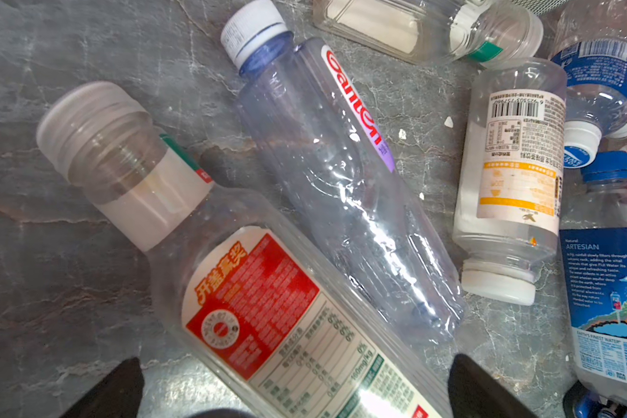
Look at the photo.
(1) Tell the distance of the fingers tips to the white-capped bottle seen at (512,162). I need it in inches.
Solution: around 7.1 in
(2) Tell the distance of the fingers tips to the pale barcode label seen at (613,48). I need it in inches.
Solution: around 12.5 in
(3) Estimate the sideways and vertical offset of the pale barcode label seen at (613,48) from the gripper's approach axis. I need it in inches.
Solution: 9.5 in to the right and 2.9 in up
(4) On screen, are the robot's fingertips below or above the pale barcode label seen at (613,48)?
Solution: below
